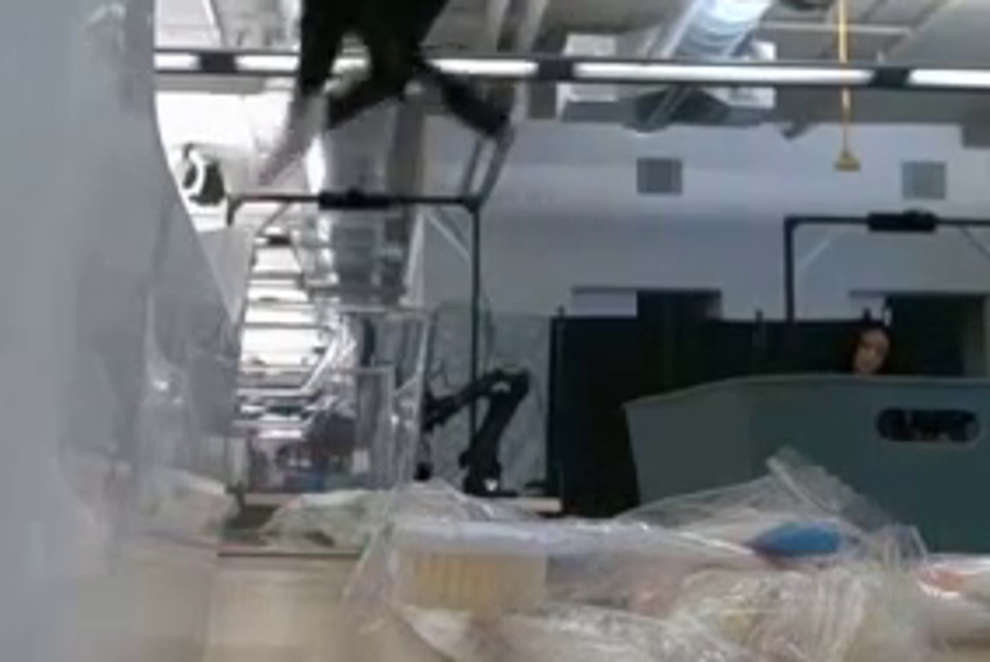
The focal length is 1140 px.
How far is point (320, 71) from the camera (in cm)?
60.6
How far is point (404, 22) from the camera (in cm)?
60.0
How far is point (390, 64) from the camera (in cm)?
62.5
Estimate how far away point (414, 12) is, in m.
0.60
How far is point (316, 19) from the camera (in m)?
0.60
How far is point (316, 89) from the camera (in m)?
0.61
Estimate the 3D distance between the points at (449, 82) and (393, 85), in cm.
3.5
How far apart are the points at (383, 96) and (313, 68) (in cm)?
4.0
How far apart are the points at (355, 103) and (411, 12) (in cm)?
5.5
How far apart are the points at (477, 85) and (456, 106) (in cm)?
1.7
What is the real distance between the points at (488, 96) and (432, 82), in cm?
3.6
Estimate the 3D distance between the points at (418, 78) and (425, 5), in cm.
4.2
